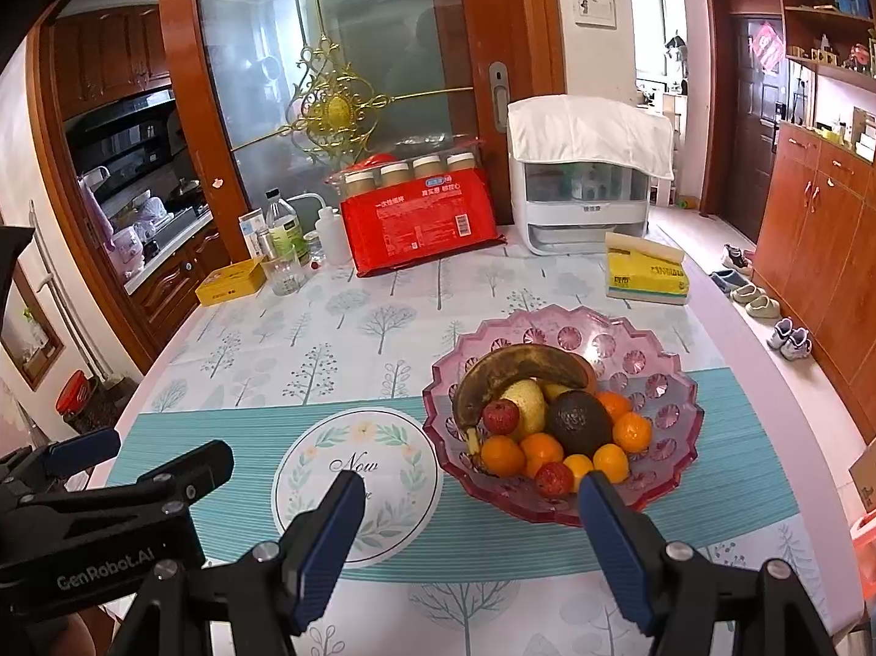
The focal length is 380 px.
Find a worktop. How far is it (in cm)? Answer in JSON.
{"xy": [408, 628], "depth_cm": 27.0}
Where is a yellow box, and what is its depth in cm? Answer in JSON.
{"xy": [231, 283], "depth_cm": 71.7}
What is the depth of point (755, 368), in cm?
42.7
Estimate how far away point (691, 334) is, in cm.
49.0
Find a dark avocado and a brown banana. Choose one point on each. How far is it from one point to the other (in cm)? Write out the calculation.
Dark avocado: pixel (577, 423), depth ≈ 33.0 cm
Brown banana: pixel (519, 365), depth ≈ 34.0 cm
Difference across the image ≈ 7.5 cm
Depth difference = 34.0 − 33.0 = 1.0 cm
Distance = √(difference across the image² + depth difference²) = √(7.5² + 1.0²) = 7.6 cm
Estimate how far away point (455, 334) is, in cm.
54.2
